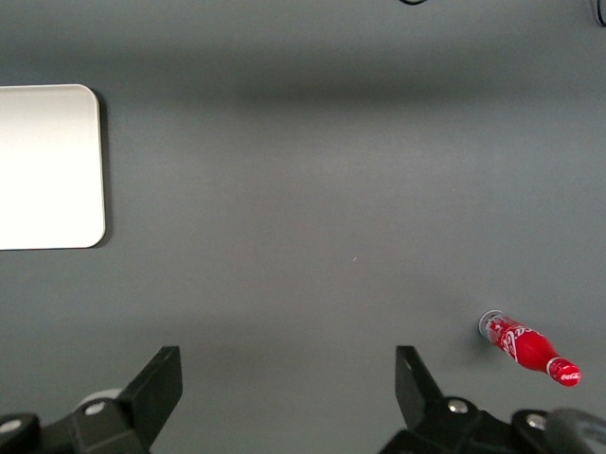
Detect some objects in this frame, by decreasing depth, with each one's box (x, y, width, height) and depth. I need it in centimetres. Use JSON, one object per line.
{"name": "white rectangular tray", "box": [0, 85, 105, 165], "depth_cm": 59.4}
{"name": "red coca-cola bottle", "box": [479, 310, 102, 77], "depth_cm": 47.9}

